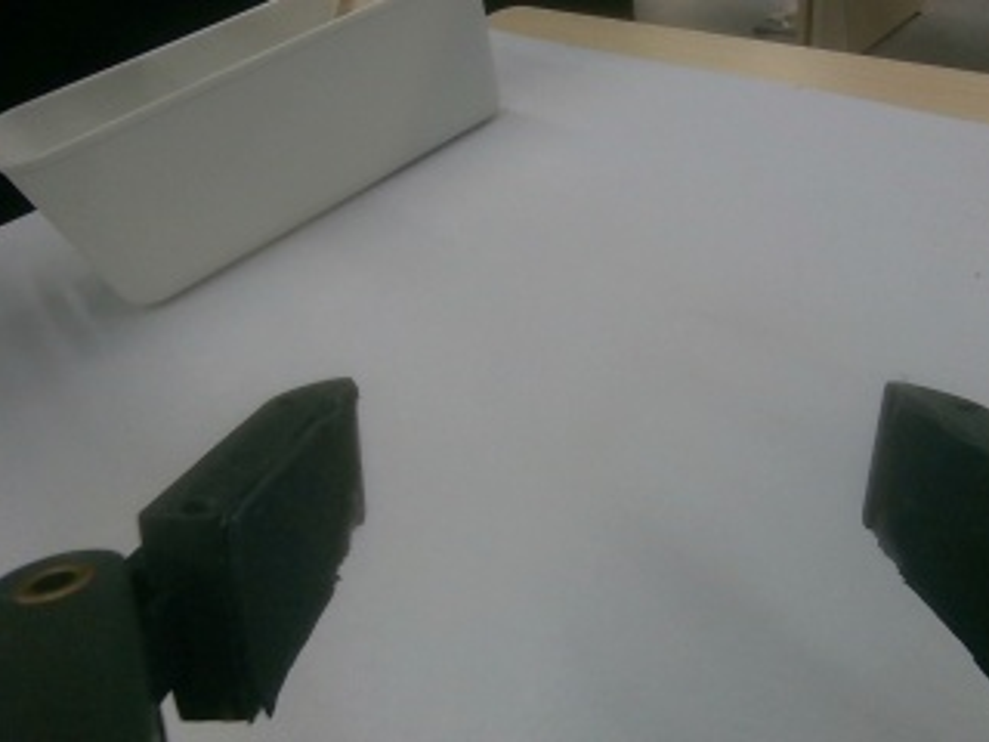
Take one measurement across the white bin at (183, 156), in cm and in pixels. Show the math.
Physical size ~ 25.9 cm
Opposite edges: (50, 219), (487, 38)
Apparent size = sqrt((487 - 50)**2 + (219 - 38)**2) = 473 px
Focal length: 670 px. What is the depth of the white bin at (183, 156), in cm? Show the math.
Depth = focal length * physical size / apparent size = 670 * 25.9 / 473 = 36.7 cm
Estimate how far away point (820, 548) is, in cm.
20.1
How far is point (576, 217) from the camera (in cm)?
34.9
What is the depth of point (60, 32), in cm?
55.7
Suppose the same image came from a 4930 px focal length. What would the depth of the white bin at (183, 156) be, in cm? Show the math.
Depth = focal length * physical size / apparent size = 4930 * 25.9 / 473 = 270.0 cm
